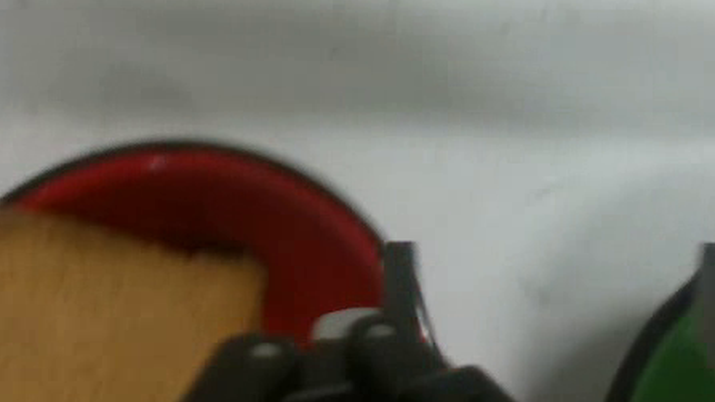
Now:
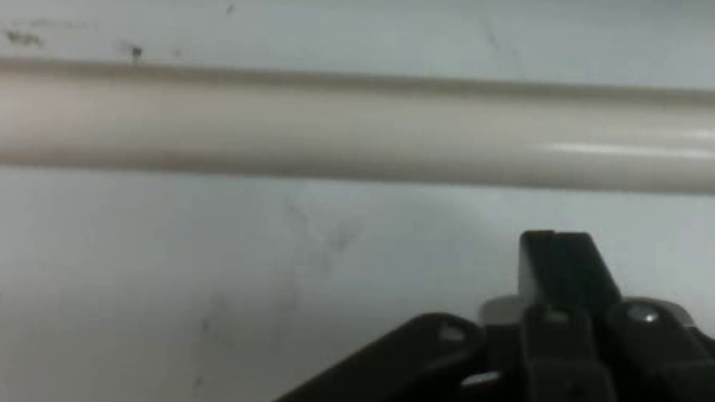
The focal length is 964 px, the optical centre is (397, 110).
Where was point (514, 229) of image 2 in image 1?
out of view
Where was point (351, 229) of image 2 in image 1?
out of view
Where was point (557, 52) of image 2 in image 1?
out of view
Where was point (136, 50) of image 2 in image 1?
out of view
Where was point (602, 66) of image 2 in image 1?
out of view
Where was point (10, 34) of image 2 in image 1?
out of view
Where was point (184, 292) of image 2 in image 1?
out of view
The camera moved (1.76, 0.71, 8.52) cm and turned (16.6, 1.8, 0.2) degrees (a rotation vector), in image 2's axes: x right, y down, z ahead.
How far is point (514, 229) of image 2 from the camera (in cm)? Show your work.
Same point in image 1: out of view, so can't triangulate
Estimated depth ≈ 27.5 cm
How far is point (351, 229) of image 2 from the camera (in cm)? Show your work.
Same point in image 1: out of view, so can't triangulate
Estimated depth ≈ 27.2 cm
